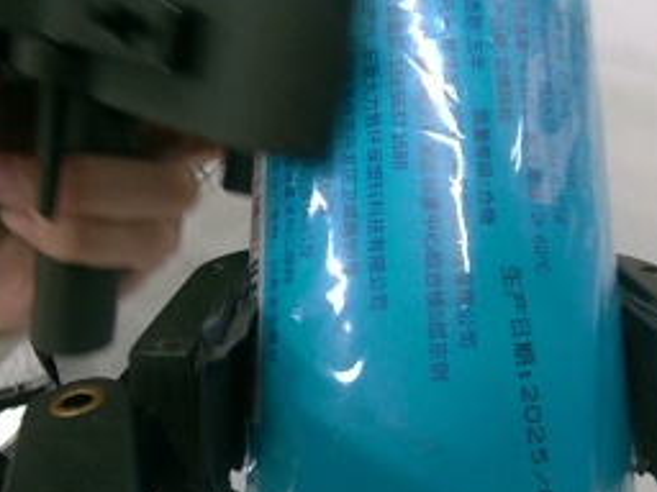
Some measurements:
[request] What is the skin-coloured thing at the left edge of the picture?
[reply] It is a person's hand, with the fingers curled and partly hidden by dark equipment.
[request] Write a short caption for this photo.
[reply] A shiny blue package with Chinese printing sits between the dark jaws of a gripper.
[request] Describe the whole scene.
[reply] A close-up view shows a glossy blue package covered in dark Chinese text, with black gripper parts on both sides of it. At the left, a blurry hand is behind a dark piece of equipment. The background is pale and plain.
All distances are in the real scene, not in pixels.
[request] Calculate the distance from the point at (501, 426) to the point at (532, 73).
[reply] Roughly 4 cm.
